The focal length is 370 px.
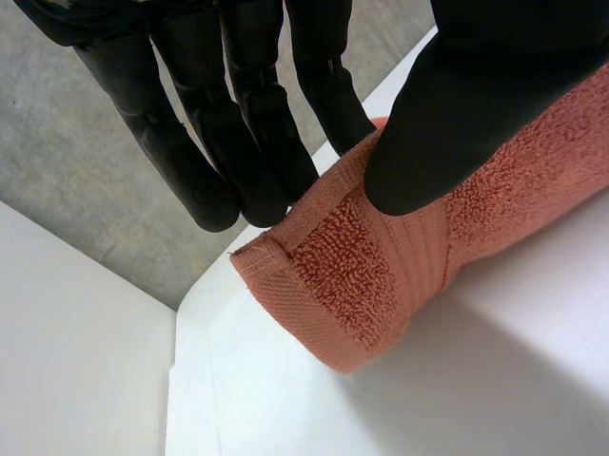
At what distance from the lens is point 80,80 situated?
490 mm

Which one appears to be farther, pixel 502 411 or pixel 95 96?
pixel 95 96

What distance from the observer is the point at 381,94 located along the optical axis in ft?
1.88

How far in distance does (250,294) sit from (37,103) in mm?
377

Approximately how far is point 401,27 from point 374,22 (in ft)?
0.15

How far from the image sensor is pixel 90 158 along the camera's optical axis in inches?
20.60

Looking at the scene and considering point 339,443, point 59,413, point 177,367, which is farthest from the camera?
point 177,367

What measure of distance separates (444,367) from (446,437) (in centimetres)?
3.6

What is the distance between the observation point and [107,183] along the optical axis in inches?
21.28

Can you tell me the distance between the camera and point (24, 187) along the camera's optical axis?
50.9 cm

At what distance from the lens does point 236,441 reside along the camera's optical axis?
0.30 m

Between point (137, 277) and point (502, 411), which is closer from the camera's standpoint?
point (502, 411)

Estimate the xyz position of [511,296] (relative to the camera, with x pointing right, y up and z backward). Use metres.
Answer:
(0.112, -0.036, -0.202)

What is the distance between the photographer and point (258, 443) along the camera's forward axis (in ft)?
0.93

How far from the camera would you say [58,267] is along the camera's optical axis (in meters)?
0.49

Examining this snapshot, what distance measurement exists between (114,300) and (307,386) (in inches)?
14.18

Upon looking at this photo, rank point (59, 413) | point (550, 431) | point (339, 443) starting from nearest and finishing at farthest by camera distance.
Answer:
1. point (550, 431)
2. point (339, 443)
3. point (59, 413)

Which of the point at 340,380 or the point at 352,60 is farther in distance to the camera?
the point at 352,60

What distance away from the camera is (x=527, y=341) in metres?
0.18

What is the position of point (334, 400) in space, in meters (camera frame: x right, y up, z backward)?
(0.020, -0.116, -0.254)

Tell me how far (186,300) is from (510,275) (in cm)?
51.2

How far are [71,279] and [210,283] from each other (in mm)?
185

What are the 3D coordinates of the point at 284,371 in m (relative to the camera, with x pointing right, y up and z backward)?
(-0.017, -0.118, -0.311)
